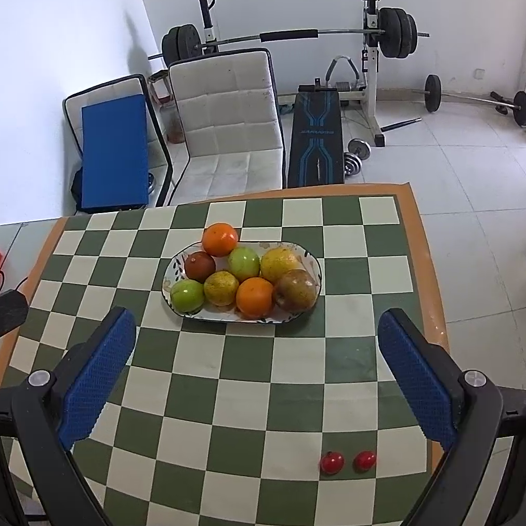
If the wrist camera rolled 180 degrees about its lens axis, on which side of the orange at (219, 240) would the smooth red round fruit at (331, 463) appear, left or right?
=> Left.
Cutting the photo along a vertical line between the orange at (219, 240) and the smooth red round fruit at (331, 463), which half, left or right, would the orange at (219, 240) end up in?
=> Left.
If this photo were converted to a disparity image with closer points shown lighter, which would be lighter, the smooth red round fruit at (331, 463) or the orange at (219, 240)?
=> The smooth red round fruit.
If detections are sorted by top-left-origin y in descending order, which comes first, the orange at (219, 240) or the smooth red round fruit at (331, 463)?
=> The smooth red round fruit.
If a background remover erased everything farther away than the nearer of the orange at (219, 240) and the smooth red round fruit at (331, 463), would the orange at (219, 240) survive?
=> No.
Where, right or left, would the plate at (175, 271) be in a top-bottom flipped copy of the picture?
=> Left.
